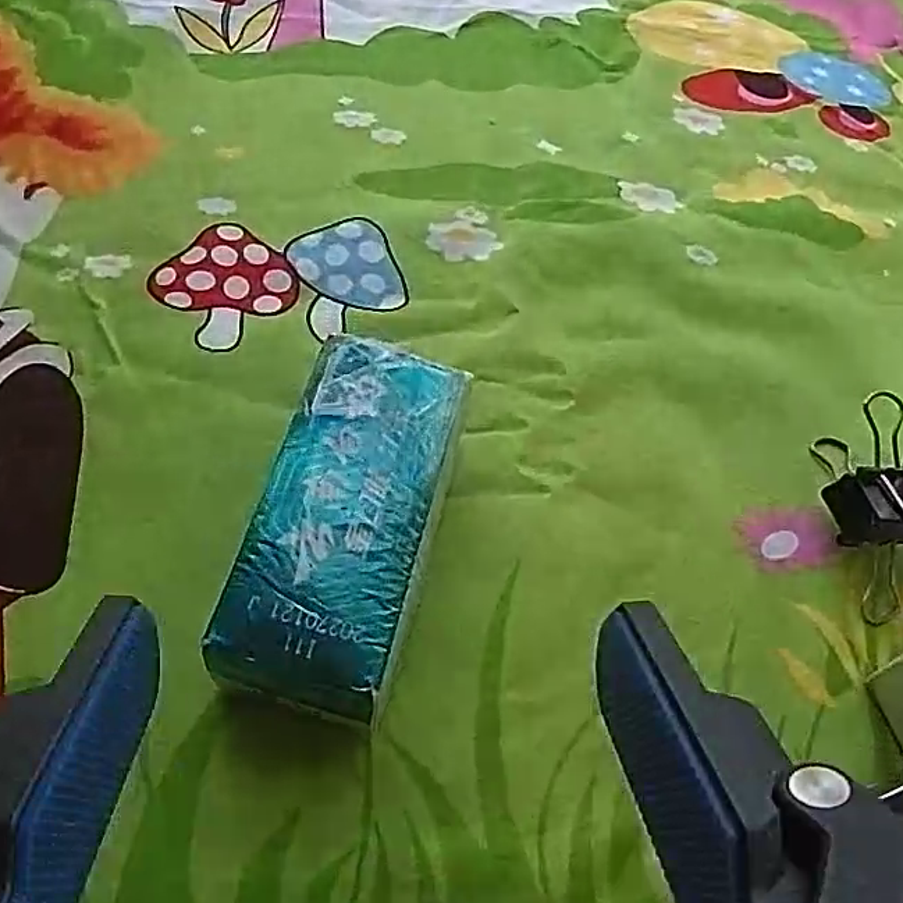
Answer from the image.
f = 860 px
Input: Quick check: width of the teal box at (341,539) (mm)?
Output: 31
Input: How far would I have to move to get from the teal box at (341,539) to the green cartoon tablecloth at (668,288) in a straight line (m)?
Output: 0.126
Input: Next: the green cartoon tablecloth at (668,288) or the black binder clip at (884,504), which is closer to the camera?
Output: black binder clip
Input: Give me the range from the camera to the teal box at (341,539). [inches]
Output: 5.8
